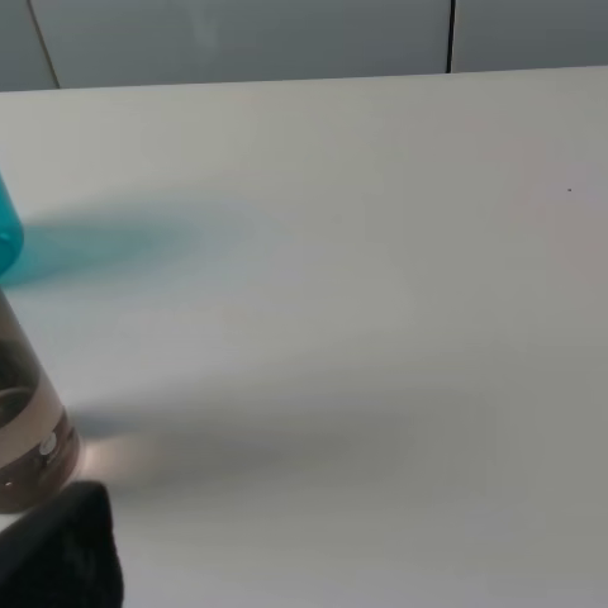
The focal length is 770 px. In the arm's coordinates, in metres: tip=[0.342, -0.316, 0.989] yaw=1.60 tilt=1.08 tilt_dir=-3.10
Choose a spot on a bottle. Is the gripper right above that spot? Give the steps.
Bottle: at (10, 419)
Spot straight below the gripper: below the image
Error right in the image ≈ -0.164 m
Error up in the image ≈ 0.128 m
Image right, in the arm's axes = (cos(yaw), sin(yaw)) = (cos(1.60), sin(1.60)) = (-0.029, 1.000)
Image up, in the arm's axes = (-sin(yaw), cos(yaw)) = (-1.000, -0.029)
Move = error right · image right + error up · image up = -0.164 · (-0.029, 1.000) + 0.128 · (-1.000, -0.029) = (-0.123, -0.168) m
New position = tip + move = (0.342, -0.316) + (-0.123, -0.168) = (0.219, -0.484) m
Distance to move = √((-0.123)² + (-0.168)²) = 0.208 m
Lined up (within 0.02 m)? 0.208 ≥ 0.02, so no
